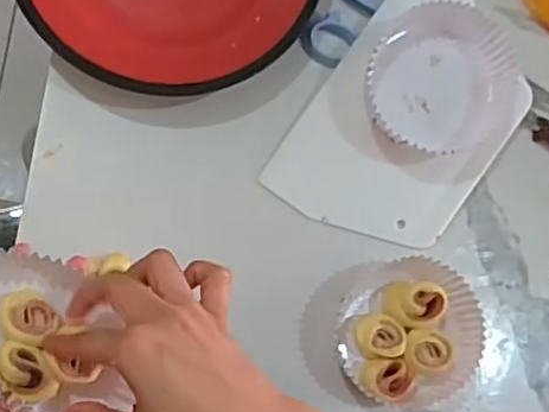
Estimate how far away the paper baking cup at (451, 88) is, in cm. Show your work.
Edge pixels: (365, 77), (520, 77)
True size ≈ 10.6 cm
Size in pixels = 520 − 365 = 155 px
Focal length ≈ 720 px
Distance = focal length × true size / size in pixels = 720 × 10.6 / 155 = 49.2 cm
